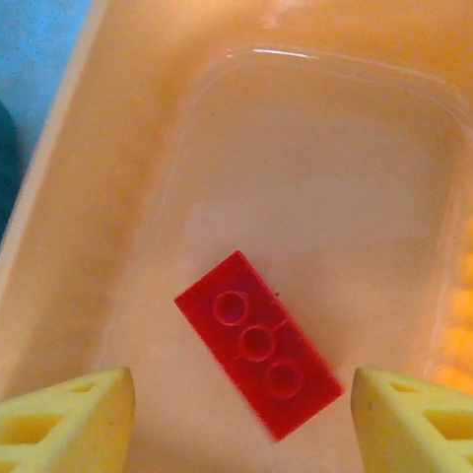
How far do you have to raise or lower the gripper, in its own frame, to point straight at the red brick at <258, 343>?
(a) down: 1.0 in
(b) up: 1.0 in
a

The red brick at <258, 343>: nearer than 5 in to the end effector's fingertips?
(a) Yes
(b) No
a

